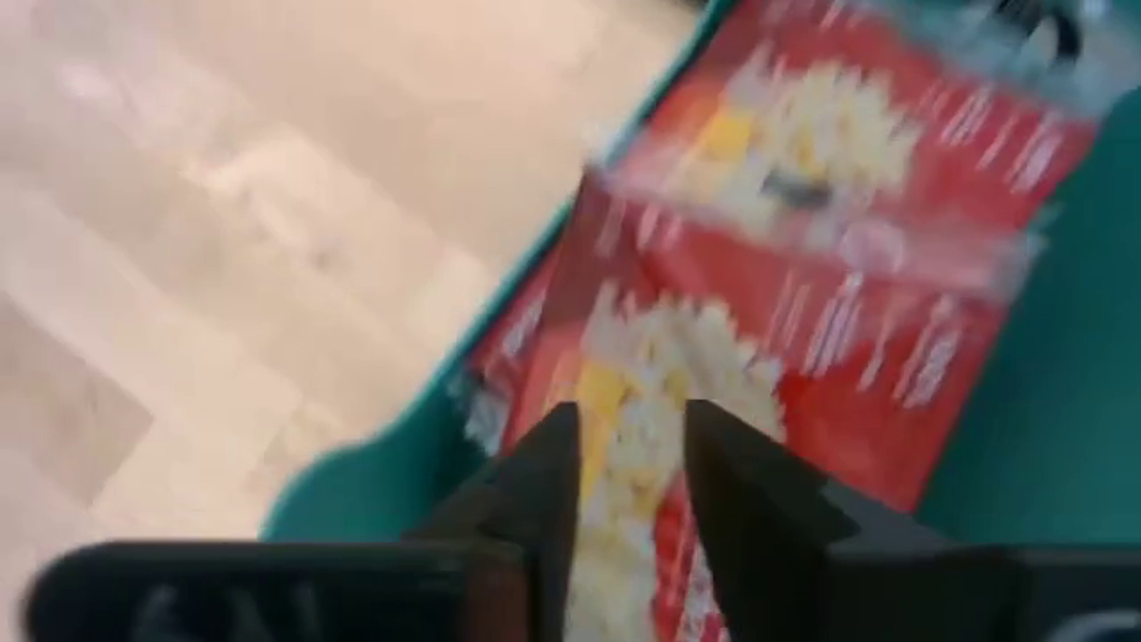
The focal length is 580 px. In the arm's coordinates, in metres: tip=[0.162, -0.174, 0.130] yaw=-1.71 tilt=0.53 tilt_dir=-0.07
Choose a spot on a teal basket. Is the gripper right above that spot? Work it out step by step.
Teal basket: pixel (1036, 482)
Going straight down, the gripper lands at: (622, 423)
Offset right in the image ≈ 0.142 m
Offset up in the image ≈ -0.019 m
Image right, in the arm's axes = (cos(yaw), sin(yaw)) = (cos(-1.71), sin(-1.71)) = (-0.139, -0.990)
Image up, in the arm's axes = (-sin(yaw), cos(yaw)) = (0.990, -0.139)
Move = offset right * image right + offset up * image up = 0.142 * (-0.139, -0.990) + (-0.019) * (0.990, -0.139) = (-0.039, -0.138) m
New position = tip + move = (0.162, -0.174) + (-0.039, -0.138) = (0.123, -0.312) m
Length of the move = sqrt((-0.039)^2 + (-0.138)^2) = 0.143 m
Lined up (within 0.02 m)? 0.143 >= 0.02, so no
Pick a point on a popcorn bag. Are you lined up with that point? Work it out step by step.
Popcorn bag: pixel (822, 327)
Going straight down, the gripper lands at: (622, 423)
Offset right in the image ≈ 0.044 m
Offset up in the image ≈ 0.021 m
Image right, in the arm's axes = (cos(yaw), sin(yaw)) = (cos(-1.71), sin(-1.71)) = (-0.139, -0.990)
Image up, in the arm's axes = (-sin(yaw), cos(yaw)) = (0.990, -0.139)
Move = offset right * image right + offset up * image up = 0.044 * (-0.139, -0.990) + 0.021 * (0.990, -0.139) = (0.015, -0.046) m
New position = tip + move = (0.162, -0.174) + (0.015, -0.046) = (0.177, -0.220) m
Length of the move = sqrt(0.015^2 + (-0.046)^2) = 0.048 m
Lined up (within 0.02 m)? 0.048 >= 0.02, so no
